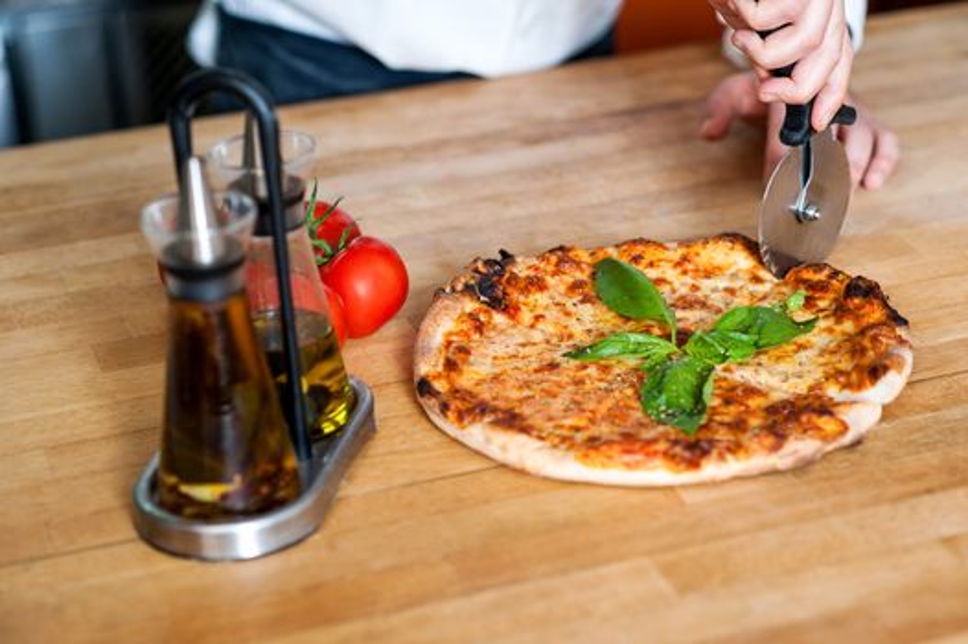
Longest side of the olive oil bottle located at (216,363) — how long? Write numbers in words.

eighteen centimetres

Depth estimate for the pizza, please. Write numbers in words.

one hundred twenty-seven centimetres

Counting whichever dimension is longest, which is bigger, the pizza or the bottle with green oil located at (302,278)?

the pizza

Along the viewing direction, how far away is the olive oil bottle located at (216,363)? Write numbers in words.

one hundred thirteen centimetres

